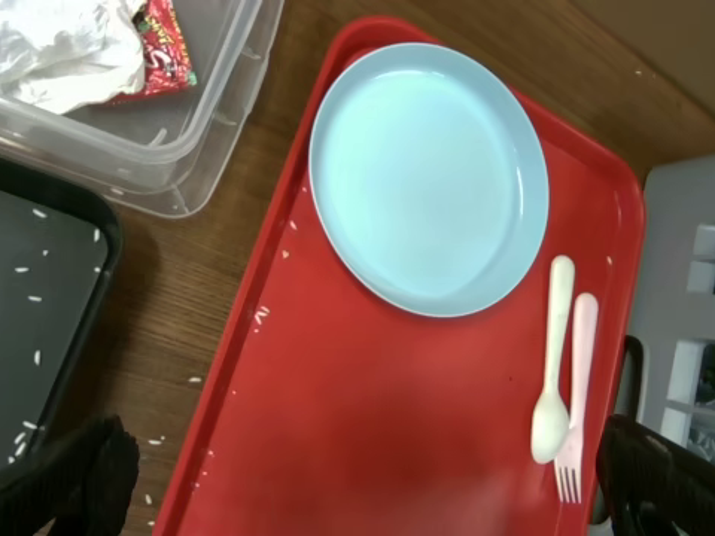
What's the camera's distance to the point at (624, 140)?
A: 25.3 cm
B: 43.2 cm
B

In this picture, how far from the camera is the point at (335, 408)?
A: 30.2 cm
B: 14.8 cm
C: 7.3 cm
A

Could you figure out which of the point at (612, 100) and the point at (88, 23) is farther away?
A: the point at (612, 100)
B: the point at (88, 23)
A

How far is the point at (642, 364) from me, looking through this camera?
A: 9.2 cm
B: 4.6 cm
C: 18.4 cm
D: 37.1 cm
D

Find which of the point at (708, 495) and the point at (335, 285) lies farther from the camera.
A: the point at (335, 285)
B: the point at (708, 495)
A

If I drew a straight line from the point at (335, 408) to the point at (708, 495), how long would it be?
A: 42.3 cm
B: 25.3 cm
B

